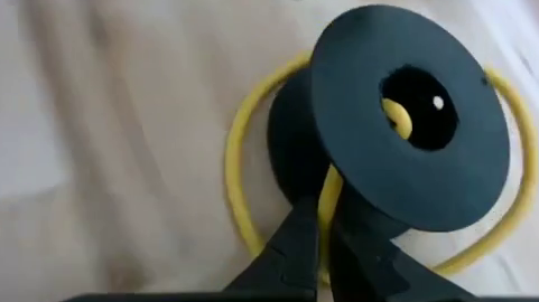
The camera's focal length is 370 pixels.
The breadth of the black spool at (429, 179) is about 0.07 m.
